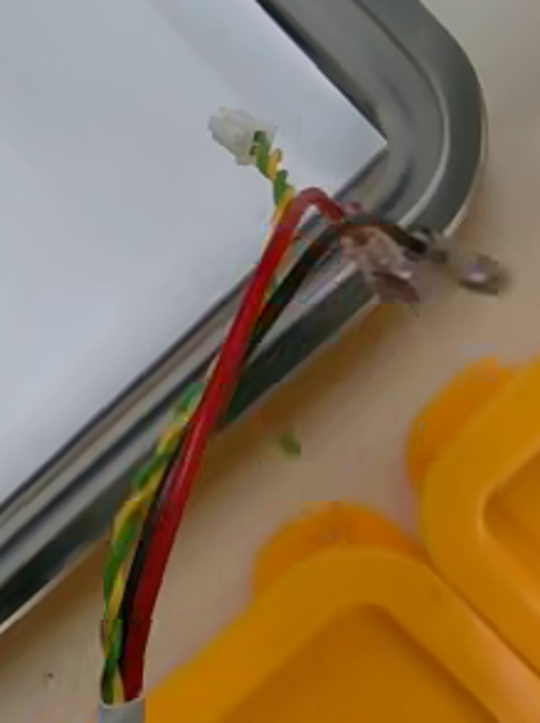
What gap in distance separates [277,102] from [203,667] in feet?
0.52

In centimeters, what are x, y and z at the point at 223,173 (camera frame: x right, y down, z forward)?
(-1.4, -5.5, 28.7)

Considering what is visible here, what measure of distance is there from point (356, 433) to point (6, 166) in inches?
5.22

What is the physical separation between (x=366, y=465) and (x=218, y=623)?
0.07 metres

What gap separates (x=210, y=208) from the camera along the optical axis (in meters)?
0.29

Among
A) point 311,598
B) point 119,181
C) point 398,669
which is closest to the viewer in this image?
point 311,598

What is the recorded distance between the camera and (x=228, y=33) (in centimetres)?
28.2

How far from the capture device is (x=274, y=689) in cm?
31.1

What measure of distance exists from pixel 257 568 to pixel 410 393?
0.07 metres

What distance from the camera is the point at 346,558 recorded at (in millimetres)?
238

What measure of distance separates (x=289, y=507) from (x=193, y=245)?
3.38 inches

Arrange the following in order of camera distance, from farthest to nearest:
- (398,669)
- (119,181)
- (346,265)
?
(398,669) > (119,181) > (346,265)

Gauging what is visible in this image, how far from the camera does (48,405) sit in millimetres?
295

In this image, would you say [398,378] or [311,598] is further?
[398,378]

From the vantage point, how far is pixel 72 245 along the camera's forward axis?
0.29 meters

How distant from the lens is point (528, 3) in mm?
286

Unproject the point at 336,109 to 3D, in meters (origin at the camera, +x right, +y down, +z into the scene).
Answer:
(0.018, -0.072, 0.286)

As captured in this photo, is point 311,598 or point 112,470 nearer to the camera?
point 311,598

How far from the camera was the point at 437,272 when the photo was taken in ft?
0.97

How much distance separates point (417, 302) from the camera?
0.940ft

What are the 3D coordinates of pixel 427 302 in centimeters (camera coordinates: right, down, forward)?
(4.6, -1.7, 29.8)

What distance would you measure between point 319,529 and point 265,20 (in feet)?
0.49

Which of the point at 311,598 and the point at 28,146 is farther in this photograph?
the point at 28,146
